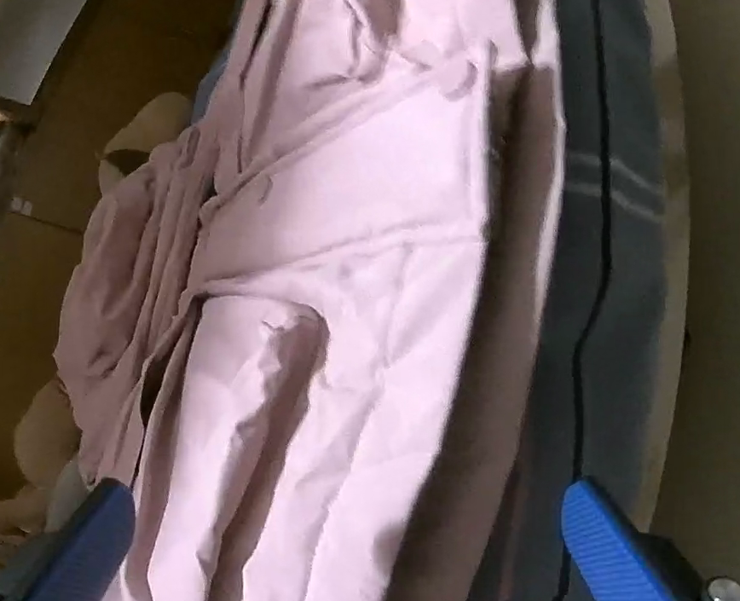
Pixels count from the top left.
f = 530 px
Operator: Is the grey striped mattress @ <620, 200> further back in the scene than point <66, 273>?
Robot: No
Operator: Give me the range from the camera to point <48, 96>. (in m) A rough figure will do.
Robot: Close to 1.33 m.
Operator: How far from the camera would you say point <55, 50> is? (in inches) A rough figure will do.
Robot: The depth is 53 in.
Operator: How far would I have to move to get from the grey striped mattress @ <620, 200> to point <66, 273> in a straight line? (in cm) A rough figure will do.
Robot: Just about 152 cm.
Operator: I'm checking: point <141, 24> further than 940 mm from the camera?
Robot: Yes
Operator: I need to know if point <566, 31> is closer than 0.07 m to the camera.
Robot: No
